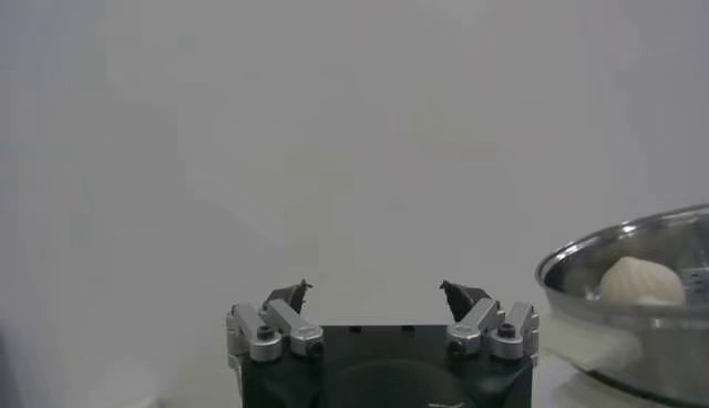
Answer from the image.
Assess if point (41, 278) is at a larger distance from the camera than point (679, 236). yes
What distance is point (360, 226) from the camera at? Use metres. 0.652 m from the camera.
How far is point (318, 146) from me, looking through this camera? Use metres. That's 0.645 m.
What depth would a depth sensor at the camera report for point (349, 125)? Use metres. Looks like 0.641 m.
